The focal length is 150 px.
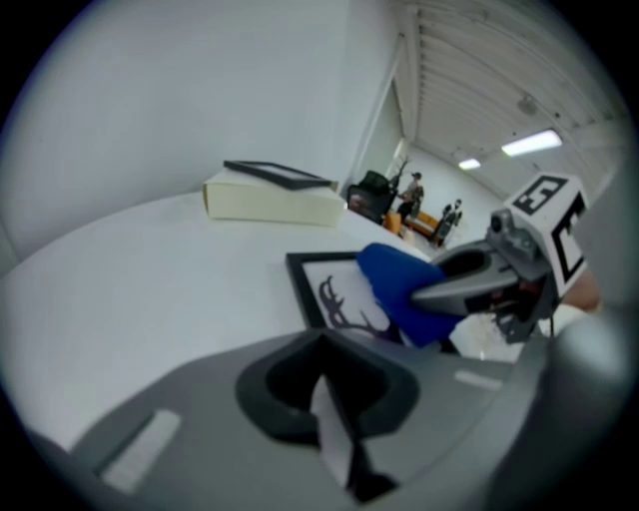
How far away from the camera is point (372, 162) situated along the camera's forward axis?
219.6cm

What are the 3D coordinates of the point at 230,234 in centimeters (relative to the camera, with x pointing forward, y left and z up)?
(20.0, 13.1, 3.1)

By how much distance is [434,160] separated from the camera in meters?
3.100

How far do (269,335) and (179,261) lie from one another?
135 mm

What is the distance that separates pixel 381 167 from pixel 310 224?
344.6cm

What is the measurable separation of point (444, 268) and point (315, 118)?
0.844m

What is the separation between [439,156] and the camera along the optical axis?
9.815 feet

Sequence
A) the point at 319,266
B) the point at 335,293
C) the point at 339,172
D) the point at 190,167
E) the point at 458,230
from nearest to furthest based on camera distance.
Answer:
1. the point at 335,293
2. the point at 319,266
3. the point at 190,167
4. the point at 339,172
5. the point at 458,230

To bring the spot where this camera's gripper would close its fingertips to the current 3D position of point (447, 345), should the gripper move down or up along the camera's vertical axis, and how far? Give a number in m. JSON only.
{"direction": "down", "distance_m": 0.050}

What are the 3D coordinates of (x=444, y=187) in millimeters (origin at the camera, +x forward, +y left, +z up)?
(3216, -3406, 1860)

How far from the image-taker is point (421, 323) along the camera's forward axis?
12.7 cm

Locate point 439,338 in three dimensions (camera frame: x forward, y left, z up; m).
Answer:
(0.124, -0.128, -0.090)

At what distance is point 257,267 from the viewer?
0.539 feet

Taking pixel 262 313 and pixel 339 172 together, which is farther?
pixel 339 172

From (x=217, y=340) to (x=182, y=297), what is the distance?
0.057 metres

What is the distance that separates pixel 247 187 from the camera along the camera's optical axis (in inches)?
8.07

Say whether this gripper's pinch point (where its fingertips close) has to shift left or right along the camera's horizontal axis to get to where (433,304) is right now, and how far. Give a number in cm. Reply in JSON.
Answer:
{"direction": "right", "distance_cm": 9.6}

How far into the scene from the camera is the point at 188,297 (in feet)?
0.362

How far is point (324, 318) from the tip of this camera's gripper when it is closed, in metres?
0.019

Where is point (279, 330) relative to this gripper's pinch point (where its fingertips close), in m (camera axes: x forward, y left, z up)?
(0.006, 0.042, -0.010)

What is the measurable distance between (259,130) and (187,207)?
40.8 cm

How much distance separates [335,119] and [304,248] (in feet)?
3.106

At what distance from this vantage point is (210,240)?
17.9 centimetres

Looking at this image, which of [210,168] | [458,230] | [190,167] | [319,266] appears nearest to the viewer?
[319,266]

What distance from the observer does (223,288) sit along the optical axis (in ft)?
0.429

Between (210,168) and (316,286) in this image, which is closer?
(316,286)

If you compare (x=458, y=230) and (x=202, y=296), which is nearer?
(x=202, y=296)
